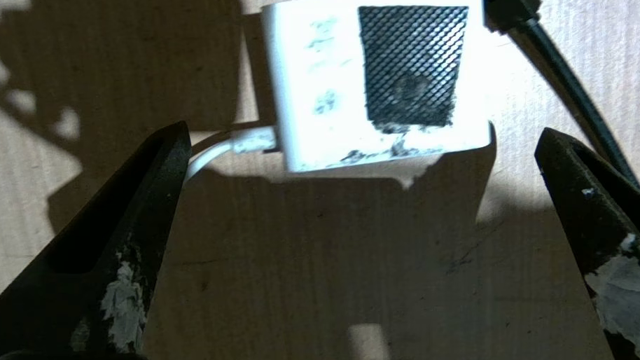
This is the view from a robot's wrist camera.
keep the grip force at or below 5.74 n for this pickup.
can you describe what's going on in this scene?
a scuffed white box sits near the top of a wood-grain surface, under bright light that throws strong shadows. two worn black gripper fingers reach in from the left and right sides.

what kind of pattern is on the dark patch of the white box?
a crosshatched, diamond-like mesh

How far into the scene is point (42, 232), counting from the camera? A rough figure will do. Tell me briefly.
Maybe 15 centimetres.

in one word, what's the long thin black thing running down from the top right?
cable

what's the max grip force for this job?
5.74 n

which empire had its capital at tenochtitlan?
the aztec empire had its capital at tenochtitlan.

Which one's nearer, the white adapter at (382, 78) or point (522, 56)? Tell me briefly.
That would be the white adapter at (382, 78).

